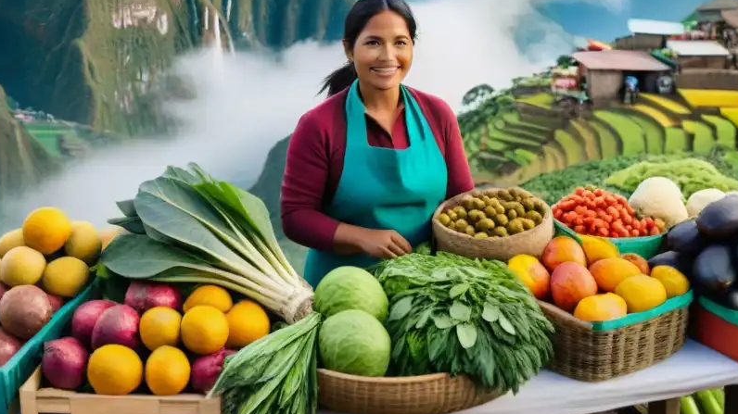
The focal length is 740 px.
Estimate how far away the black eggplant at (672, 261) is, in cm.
217.6
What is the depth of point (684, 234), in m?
2.17
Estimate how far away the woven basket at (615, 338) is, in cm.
188.1
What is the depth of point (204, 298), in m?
1.80
